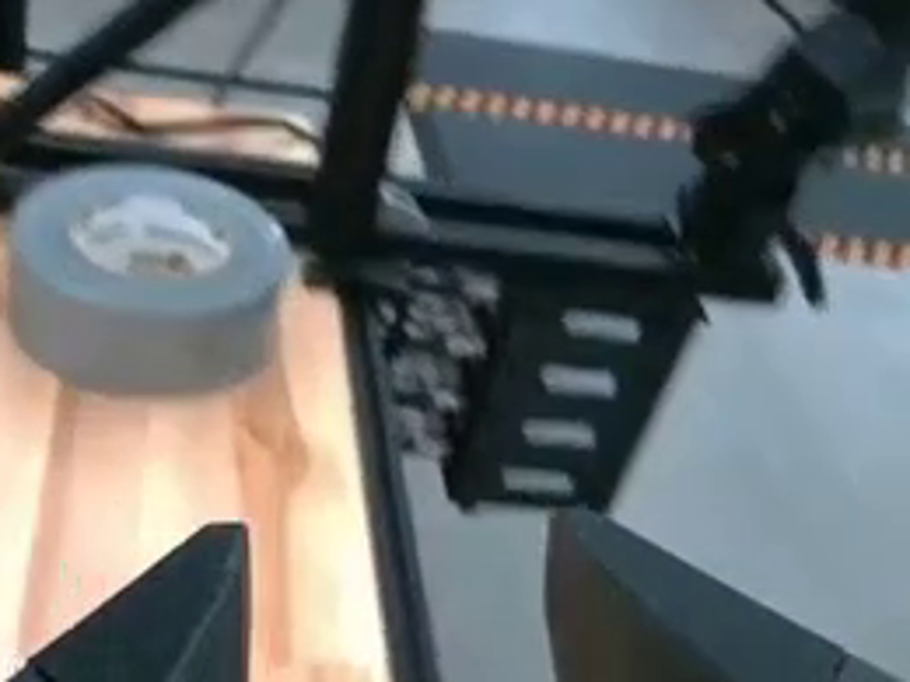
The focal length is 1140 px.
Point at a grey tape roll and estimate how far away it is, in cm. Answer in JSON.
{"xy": [152, 264], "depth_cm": 55.0}
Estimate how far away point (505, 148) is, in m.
2.501
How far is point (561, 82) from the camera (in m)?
2.869
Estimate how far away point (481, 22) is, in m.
3.121
